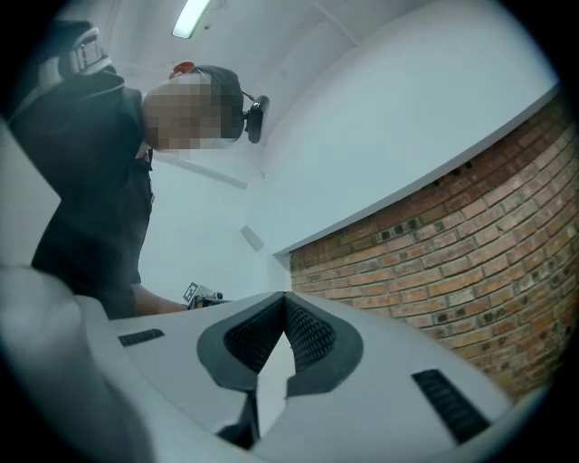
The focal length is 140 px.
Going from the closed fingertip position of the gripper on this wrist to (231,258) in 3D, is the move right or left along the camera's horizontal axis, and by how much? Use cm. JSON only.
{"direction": "left", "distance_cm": 42.0}

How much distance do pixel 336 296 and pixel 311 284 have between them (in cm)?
20.1

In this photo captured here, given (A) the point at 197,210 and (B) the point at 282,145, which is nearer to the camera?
(A) the point at 197,210

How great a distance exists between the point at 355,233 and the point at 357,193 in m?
0.234

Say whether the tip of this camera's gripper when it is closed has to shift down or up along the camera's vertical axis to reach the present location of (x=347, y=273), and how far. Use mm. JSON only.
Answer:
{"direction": "down", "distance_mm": 209}

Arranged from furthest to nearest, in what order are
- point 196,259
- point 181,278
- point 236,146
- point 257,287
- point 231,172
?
point 236,146
point 231,172
point 257,287
point 196,259
point 181,278

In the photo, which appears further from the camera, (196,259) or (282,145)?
(282,145)

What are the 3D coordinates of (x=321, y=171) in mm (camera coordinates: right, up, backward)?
(227, 350, -821)

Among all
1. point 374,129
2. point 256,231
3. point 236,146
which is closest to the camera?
point 374,129

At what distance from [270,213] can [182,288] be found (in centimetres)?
89.4

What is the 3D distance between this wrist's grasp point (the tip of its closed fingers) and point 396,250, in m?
0.654

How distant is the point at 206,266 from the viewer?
855 mm

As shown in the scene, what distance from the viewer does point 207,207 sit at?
104.5 cm

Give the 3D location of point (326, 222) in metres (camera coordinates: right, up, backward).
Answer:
(0.214, 0.021, -0.709)

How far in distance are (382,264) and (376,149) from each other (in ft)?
1.814

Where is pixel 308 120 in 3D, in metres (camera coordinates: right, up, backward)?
(0.210, 1.010, -1.104)

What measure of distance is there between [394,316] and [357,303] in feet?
0.633

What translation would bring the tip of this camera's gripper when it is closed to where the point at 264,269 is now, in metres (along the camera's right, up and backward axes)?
(-0.158, -0.284, -0.892)

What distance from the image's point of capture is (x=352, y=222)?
26.58 inches

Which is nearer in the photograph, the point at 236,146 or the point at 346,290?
the point at 346,290

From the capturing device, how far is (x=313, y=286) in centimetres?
85.0

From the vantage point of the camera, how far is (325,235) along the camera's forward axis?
2.878 ft

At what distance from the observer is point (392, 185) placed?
1.508 ft

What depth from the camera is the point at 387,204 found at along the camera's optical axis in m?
0.537

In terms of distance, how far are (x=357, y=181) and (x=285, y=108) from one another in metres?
1.701

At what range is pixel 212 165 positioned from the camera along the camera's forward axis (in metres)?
1.195

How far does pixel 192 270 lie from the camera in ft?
2.561
